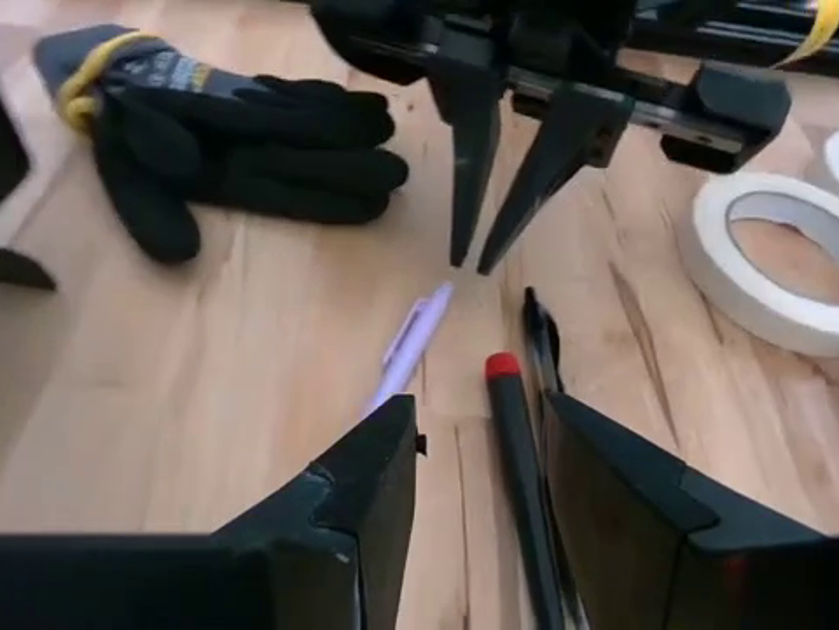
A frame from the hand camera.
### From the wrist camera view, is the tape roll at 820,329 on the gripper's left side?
No

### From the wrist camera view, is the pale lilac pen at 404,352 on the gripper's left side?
Yes

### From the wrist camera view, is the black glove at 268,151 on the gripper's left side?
Yes

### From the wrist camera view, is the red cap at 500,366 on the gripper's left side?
No

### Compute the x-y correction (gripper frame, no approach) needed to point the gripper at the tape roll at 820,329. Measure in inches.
Right 6.4 inches, then down 1.4 inches

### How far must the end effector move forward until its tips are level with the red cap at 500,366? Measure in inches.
About 4.2 inches

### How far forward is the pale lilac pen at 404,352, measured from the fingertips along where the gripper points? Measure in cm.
About 12.0 centimetres

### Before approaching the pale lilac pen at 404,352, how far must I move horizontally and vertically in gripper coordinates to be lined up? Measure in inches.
Left 1.0 inches, then down 1.5 inches

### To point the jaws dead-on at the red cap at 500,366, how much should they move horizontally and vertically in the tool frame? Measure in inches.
Right 0.6 inches, then down 1.5 inches

